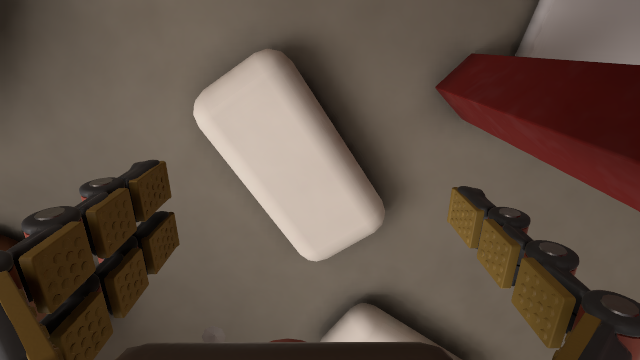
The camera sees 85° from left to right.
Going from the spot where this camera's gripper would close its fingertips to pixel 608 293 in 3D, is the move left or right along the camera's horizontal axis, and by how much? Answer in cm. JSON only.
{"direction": "right", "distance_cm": 8.1}

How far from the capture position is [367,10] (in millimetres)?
390

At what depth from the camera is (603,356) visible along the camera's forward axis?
0.254ft

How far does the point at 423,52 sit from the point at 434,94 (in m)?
0.05

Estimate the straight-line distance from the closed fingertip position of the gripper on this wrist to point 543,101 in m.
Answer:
0.19

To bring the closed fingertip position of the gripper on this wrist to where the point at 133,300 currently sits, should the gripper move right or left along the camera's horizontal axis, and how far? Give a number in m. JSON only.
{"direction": "left", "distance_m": 0.067}

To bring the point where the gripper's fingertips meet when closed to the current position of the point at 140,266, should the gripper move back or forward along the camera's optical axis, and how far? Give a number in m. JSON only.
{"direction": "back", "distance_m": 0.031}

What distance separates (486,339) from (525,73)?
46.6 cm

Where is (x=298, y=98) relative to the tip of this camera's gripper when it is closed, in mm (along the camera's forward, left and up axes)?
(202, 19, 98)

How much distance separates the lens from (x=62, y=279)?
0.10 m

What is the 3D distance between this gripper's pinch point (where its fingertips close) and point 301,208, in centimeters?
24.6

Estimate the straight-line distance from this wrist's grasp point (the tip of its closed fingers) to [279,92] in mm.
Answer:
224

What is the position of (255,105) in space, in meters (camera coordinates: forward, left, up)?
(0.368, 0.068, 0.079)

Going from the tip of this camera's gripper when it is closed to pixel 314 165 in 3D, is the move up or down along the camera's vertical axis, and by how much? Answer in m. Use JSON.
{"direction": "up", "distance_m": 0.028}

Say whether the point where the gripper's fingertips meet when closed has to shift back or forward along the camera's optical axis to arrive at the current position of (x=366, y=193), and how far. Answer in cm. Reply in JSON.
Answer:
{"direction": "forward", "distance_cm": 24.9}

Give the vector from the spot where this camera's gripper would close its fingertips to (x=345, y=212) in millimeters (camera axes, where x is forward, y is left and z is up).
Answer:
(248, -35, -28)

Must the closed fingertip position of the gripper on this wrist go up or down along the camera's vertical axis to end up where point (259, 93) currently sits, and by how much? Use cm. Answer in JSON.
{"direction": "up", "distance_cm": 10.2}

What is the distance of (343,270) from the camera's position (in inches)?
20.42

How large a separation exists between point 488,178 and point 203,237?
0.40 meters

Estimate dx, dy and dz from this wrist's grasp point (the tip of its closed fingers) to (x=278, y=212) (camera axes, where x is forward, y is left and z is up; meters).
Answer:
(0.249, 0.046, -0.028)
